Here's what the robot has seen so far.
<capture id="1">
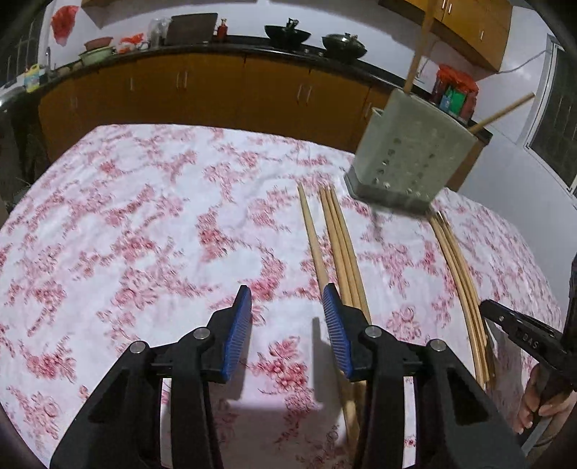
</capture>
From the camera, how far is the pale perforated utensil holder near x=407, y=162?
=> about 22.6 cm
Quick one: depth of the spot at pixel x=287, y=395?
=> about 11.1 cm
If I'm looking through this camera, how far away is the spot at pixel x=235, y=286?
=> about 15.6 cm
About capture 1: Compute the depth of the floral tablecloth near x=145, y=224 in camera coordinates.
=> about 17.1 cm
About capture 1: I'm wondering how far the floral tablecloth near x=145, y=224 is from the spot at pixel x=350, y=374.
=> about 19.4 cm
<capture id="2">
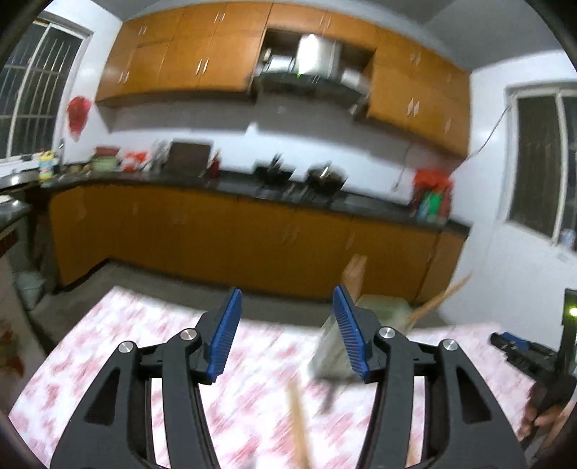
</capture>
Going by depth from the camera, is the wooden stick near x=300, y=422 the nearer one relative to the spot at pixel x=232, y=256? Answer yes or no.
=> yes
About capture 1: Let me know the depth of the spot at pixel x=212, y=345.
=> about 7.4 cm
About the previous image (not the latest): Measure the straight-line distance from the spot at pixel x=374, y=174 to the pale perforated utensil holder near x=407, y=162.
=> about 4.5 cm
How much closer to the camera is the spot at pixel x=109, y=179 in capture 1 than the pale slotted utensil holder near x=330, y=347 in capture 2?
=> 9.4 cm
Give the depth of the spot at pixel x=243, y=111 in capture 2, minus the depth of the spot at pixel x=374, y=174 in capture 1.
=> 150.1 cm
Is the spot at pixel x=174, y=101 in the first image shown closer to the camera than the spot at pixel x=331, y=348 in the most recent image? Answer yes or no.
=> no
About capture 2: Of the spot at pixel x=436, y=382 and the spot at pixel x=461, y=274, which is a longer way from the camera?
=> the spot at pixel x=461, y=274
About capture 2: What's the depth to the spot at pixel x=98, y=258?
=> about 134.7 cm
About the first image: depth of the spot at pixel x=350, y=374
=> about 6.4 cm
